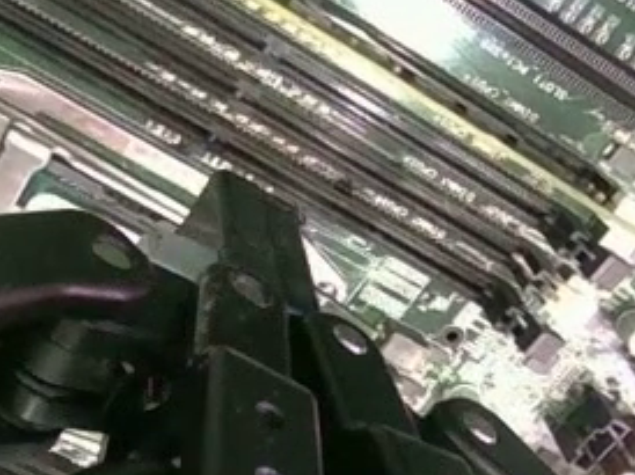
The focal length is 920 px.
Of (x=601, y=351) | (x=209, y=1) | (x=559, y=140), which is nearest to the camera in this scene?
(x=209, y=1)

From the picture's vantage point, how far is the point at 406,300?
0.696ft

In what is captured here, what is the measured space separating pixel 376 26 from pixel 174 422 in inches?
4.37

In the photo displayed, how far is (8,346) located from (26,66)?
9.4cm

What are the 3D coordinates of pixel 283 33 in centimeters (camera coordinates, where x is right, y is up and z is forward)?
(-0.7, 4.0, 18.1)

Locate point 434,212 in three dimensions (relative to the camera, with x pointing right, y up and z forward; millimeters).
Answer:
(24, 5, 200)

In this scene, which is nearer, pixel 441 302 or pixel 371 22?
pixel 371 22

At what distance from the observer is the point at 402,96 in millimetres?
190

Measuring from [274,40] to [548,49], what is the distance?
0.05 metres

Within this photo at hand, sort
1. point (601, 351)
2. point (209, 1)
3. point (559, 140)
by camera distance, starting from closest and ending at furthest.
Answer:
1. point (209, 1)
2. point (559, 140)
3. point (601, 351)

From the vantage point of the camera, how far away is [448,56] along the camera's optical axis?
7.44 inches

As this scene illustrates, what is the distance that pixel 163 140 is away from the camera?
189 mm

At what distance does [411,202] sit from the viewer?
0.20m

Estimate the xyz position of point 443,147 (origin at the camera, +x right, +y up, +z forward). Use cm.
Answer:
(2.5, 1.8, 19.5)

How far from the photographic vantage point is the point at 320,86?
0.610 ft

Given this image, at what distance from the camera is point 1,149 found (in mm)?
180

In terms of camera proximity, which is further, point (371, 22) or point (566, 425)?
point (566, 425)

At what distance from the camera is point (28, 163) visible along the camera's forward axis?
0.592ft

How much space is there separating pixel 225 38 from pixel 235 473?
11.5 cm

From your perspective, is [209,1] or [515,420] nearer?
[209,1]

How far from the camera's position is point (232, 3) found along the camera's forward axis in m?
0.18

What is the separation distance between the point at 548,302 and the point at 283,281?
0.266 feet
